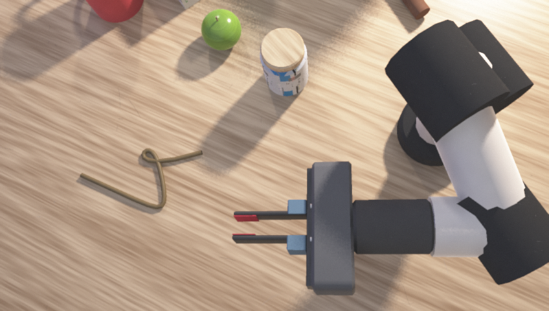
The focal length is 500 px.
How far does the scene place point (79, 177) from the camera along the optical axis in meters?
0.737

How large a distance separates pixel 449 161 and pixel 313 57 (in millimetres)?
340

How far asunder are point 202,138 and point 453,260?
388 millimetres

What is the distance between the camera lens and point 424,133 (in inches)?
25.60

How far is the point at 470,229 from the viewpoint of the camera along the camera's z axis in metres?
0.461

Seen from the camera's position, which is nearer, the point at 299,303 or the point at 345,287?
the point at 345,287

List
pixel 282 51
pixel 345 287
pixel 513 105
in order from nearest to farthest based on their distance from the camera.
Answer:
pixel 345 287 → pixel 282 51 → pixel 513 105

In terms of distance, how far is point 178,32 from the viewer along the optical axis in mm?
782

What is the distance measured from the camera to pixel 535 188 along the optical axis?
0.671 m

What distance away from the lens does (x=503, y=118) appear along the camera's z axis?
0.699 m

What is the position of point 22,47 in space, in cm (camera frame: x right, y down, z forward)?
(-40.7, -17.4, 80.2)

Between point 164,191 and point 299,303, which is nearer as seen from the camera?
point 299,303

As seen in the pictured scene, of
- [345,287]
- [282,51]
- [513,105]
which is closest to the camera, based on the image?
[345,287]

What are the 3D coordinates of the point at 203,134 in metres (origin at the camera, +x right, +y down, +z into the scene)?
(-0.105, -0.031, 0.736)

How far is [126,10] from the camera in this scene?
775 mm

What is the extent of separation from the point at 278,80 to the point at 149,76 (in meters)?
0.219

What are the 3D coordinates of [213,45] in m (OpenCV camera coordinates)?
(-0.090, -0.162, 0.734)

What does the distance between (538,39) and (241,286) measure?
1.821 feet

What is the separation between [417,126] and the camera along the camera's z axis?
0.665 meters

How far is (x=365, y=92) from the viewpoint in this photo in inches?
28.67

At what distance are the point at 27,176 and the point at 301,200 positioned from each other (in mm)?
461

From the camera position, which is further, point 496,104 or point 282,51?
point 282,51

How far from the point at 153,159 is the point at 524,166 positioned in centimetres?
52.2
